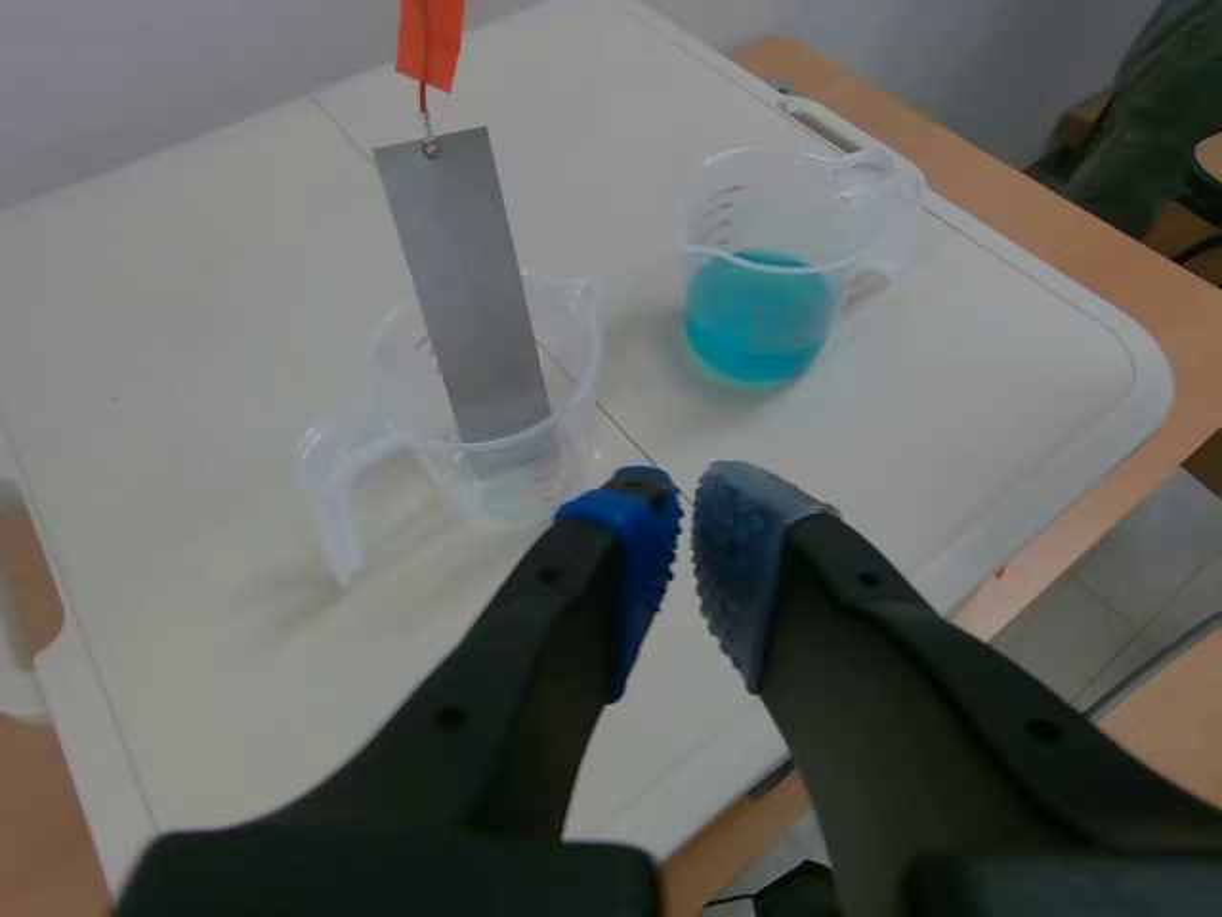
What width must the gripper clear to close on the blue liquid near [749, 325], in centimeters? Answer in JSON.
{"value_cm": 7.2}
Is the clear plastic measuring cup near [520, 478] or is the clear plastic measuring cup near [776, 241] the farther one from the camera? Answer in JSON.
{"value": "clear plastic measuring cup near [776, 241]"}
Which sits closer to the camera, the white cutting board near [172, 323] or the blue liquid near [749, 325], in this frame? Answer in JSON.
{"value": "blue liquid"}
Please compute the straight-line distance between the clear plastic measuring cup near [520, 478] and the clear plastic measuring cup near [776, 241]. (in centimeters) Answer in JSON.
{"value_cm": 20.7}
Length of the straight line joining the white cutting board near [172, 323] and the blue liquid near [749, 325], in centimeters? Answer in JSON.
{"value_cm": 33.1}
